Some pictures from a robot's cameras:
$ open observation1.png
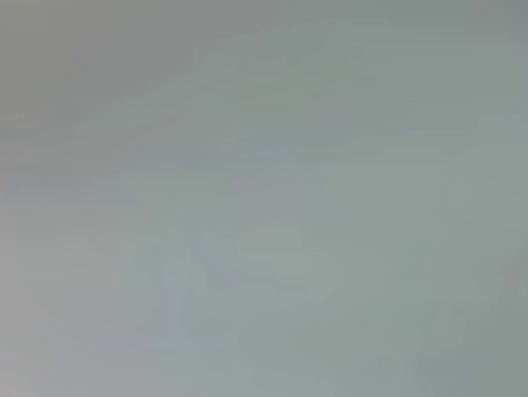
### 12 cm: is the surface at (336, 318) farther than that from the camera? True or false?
True

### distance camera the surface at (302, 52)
Around 25.4 cm

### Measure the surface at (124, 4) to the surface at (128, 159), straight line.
Around 3.8 cm

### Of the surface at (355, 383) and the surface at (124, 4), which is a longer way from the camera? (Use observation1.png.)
The surface at (124, 4)

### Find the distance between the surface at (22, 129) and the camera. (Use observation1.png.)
Around 25.4 cm

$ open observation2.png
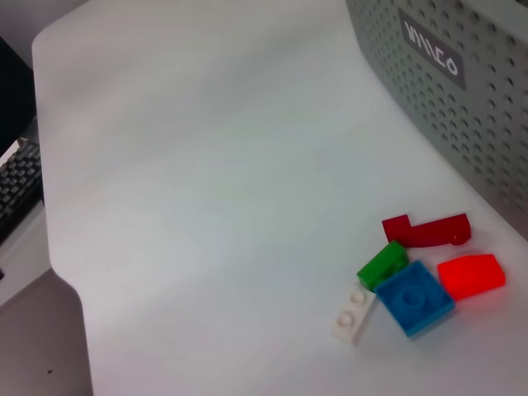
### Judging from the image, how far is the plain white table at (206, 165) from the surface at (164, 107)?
Around 10.0 cm

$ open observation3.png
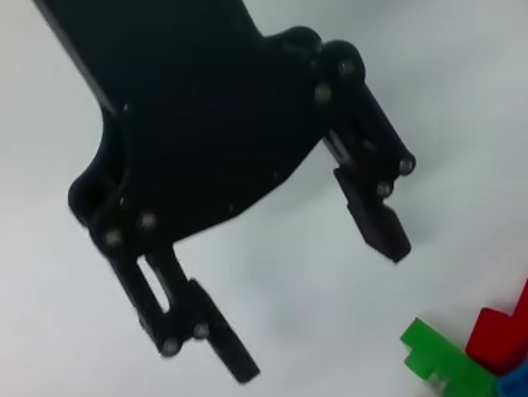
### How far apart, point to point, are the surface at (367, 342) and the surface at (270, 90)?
Around 12.1 cm

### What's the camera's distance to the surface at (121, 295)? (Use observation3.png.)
Around 35.4 cm

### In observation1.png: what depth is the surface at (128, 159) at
Around 24.9 cm

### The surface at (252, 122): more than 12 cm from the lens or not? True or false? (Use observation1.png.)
True

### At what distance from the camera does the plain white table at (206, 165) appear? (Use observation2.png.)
Around 41.4 cm

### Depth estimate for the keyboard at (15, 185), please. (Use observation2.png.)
Around 81.8 cm

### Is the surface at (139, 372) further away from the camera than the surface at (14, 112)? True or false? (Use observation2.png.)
False

